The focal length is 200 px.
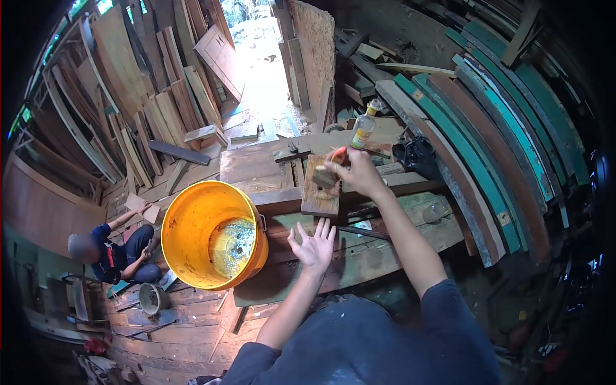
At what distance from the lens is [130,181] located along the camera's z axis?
1.57 meters

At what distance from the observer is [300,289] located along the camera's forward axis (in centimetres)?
42.2

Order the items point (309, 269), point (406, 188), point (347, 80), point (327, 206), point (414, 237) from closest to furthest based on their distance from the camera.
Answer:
point (414, 237), point (309, 269), point (327, 206), point (406, 188), point (347, 80)

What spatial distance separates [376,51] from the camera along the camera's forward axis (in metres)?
1.25

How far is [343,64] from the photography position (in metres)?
1.29

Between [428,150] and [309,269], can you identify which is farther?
[428,150]

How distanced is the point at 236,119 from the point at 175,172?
84.9cm

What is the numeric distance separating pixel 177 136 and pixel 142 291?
5.115 feet

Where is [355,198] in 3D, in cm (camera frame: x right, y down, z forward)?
(17.8, 0.4, 69.3)

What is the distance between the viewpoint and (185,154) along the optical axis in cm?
168.8

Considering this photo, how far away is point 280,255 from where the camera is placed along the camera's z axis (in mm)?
628

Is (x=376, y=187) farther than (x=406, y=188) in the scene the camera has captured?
No

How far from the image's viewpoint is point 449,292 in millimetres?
243

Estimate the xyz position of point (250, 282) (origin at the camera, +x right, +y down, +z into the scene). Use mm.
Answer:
(-182, 282, 590)

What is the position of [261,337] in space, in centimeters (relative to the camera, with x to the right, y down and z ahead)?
(-10.0, 31.6, 35.4)

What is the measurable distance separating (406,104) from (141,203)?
1.91m

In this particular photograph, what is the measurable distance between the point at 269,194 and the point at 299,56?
4.348 ft

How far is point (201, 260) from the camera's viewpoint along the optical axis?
21.52 inches

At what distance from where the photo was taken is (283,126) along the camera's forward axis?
1767 millimetres

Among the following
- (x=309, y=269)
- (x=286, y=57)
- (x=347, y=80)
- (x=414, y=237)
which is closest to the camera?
(x=414, y=237)

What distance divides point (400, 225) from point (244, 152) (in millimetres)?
664

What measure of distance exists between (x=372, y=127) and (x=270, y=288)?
2.088ft

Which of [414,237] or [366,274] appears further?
[366,274]
